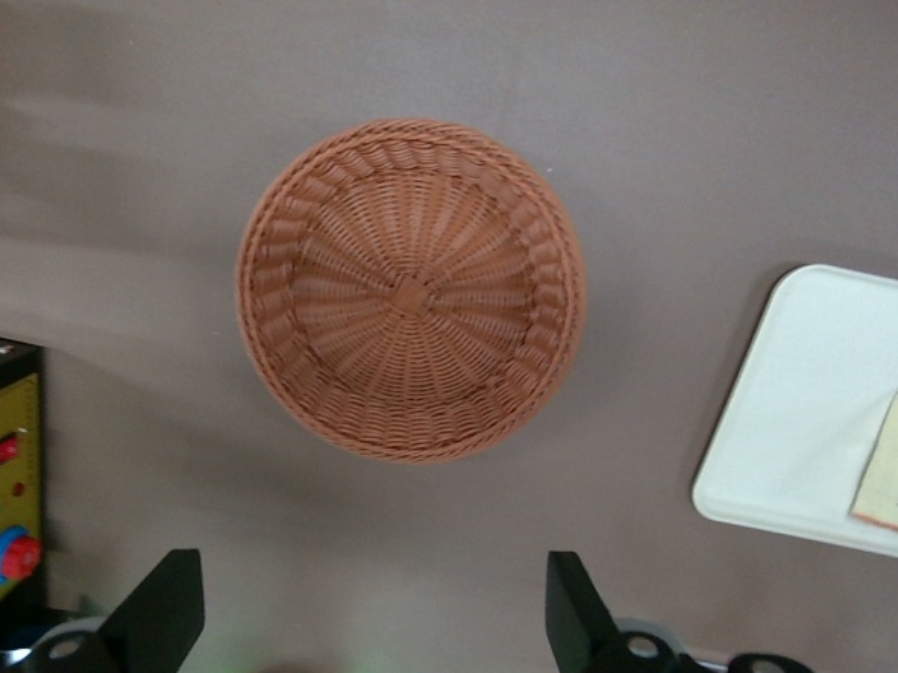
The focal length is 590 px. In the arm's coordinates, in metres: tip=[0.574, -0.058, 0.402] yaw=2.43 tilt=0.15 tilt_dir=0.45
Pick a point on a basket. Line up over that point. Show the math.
Basket: at (410, 266)
Going straight down, the gripper lands at: (432, 300)
Gap right in the picture ~ -0.019 m
Gap up in the picture ~ 0.031 m
Picture right, in the arm's axes = (cos(yaw), sin(yaw)) = (cos(2.43), sin(2.43)) = (-0.757, 0.653)
Picture up, in the arm's axes = (-sin(yaw), cos(yaw)) = (-0.653, -0.757)
Move = gap right * picture right + gap up * picture up = -0.019 * (-0.757, 0.653) + 0.031 * (-0.653, -0.757) = (-0.006, -0.036) m
New position = tip + move = (0.574, -0.058) + (-0.006, -0.036) = (0.568, -0.094) m
Distance to move = sqrt((-0.006)**2 + (-0.036)**2) = 0.036 m
Lined up before moving (within 0.02 m)? 0.036 >= 0.02, so no
